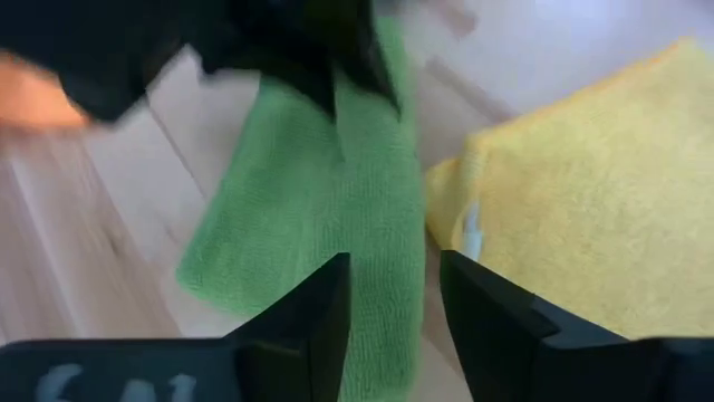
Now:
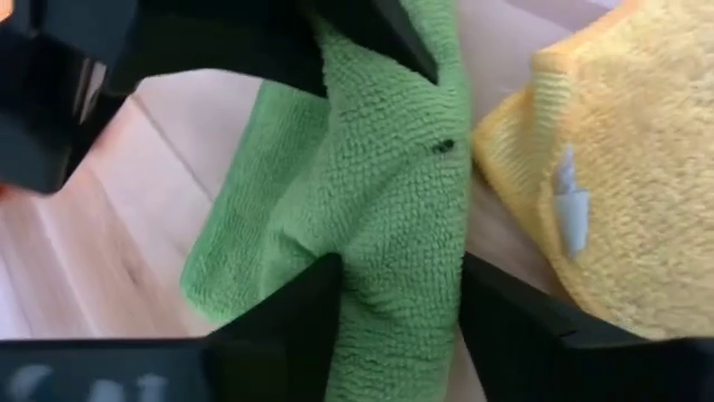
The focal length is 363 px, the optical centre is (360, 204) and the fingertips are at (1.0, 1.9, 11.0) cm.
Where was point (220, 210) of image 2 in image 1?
[215, 204]
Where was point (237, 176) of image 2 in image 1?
[234, 180]
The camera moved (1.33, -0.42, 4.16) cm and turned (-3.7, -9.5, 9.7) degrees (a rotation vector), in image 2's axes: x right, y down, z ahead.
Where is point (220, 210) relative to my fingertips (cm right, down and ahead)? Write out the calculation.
Same point in image 1: (215, 204)
Lens distortion: small
Without the rotation = (215, 204) rotated by (3.7, 9.5, -9.7) degrees = (281, 199)
Shift in x = 281 - 220 = 61 px
Pixels from centre = 281 - 360 = -79 px
Depth = (focal length × move right - pixels from centre × move ahead) / shift = (363 × 1.33 - (-79) × 4.16) / 61 = (482.79 - (-328.64)) / 61 = 811.43 / 61 = 13.3 cm
Right of the camera = (x - centre x) × depth / focal length = (220 - 360) × 13.3 / 363 = -5.1 cm
Down from the camera = (y - centre y) × depth / focal length = (210 - 204) × 13.3 / 363 = 0.2 cm
Offset = (right, down, depth) - fingertips = (-5.1, 0.2, 13.3) - (1.0, 1.9, 11.0) = (-6.1, -1.7, 2.3) cm
Between the fingers? no
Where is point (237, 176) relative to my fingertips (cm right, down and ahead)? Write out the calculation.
Same point in image 1: (234, 180)
Lens distortion: small
Without the rotation = (234, 180) rotated by (3.7, 9.5, -9.7) degrees = (294, 174)
Shift in x = 294 - 237 = 57 px
Pixels from centre = 294 - 360 = -66 px
Depth = (focal length × move right - pixels from centre × move ahead) / shift = (363 × 1.33 - (-66) × 4.16) / 57 = (482.79 - (-274.56)) / 57 = 757.35 / 57 = 13.3 cm
Right of the camera = (x - centre x) × depth / focal length = (237 - 360) × 13.3 / 363 = -4.5 cm
Down from the camera = (y - centre y) × depth / focal length = (176 - 204) × 13.3 / 363 = -1.0 cm
Offset = (right, down, depth) - fingertips = (-4.5, -1.0, 13.3) - (1.0, 1.9, 11.0) = (-5.5, -2.9, 2.3) cm
Between the fingers? no
